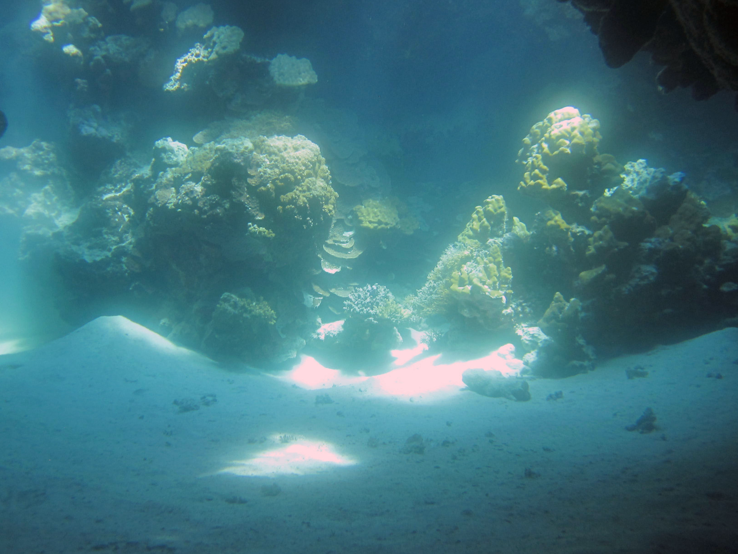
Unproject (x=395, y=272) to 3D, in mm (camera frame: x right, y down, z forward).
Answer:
(595, -82, 9651)

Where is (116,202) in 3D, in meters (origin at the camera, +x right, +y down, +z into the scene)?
(-6.13, -1.78, 8.50)

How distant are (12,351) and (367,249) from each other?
30.2ft

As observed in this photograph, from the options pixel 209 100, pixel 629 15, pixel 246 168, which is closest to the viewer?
pixel 629 15

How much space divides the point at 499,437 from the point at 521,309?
3.74 metres

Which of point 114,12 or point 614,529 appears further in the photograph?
point 114,12

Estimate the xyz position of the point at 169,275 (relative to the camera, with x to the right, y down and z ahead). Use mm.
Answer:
(-4467, -18, 7863)

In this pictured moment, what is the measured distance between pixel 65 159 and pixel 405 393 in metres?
11.6

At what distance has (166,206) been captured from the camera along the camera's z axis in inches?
280

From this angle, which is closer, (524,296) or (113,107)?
(524,296)

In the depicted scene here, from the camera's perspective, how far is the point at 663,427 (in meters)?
4.14

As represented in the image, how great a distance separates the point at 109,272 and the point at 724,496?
9.76m

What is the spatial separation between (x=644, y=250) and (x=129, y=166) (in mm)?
11145

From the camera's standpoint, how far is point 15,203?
32.9 feet

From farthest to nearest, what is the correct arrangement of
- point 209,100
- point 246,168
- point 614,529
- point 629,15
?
point 209,100, point 246,168, point 629,15, point 614,529

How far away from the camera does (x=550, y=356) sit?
6480 mm

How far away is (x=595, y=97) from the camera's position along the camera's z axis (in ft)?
32.0

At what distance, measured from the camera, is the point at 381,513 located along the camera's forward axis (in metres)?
2.77

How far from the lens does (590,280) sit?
670cm

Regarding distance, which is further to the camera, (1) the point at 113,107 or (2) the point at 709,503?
(1) the point at 113,107

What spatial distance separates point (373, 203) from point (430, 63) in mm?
4901

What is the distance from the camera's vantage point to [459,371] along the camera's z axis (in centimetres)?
677

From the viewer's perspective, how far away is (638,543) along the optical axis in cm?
212
